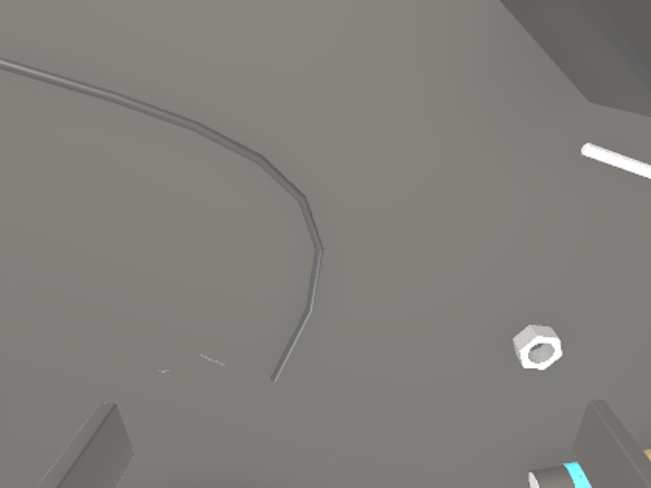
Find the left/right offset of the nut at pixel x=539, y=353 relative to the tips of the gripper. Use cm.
right: 7.9
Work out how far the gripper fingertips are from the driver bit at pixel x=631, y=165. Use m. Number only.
0.124
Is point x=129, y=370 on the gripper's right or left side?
left
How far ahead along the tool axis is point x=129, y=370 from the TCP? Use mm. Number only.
68
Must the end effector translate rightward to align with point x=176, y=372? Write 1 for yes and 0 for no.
0
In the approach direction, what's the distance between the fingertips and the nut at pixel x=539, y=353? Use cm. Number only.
7.0
